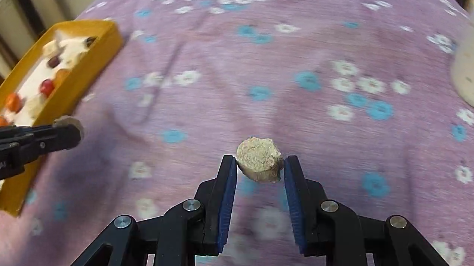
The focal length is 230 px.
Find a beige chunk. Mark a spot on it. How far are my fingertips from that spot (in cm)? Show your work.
Where the fingertips would meet: at (259, 165), depth ≈ 12.9 cm
Beige chunk: at (258, 156), depth ≈ 12.0 cm
Ahead = object depth − fingertip depth = 12.0 − 12.9 = -0.9 cm
Right of the fingertips ≈ -0.1 cm
Down from the fingertips ≈ -0.8 cm
Total distance = √(ahead² + right² + down²) = √((-0.9)² + (-0.1)² + (-0.8)²) = 1.2 cm
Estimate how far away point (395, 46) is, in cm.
24.8
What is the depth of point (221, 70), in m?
0.24
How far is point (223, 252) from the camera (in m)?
0.13
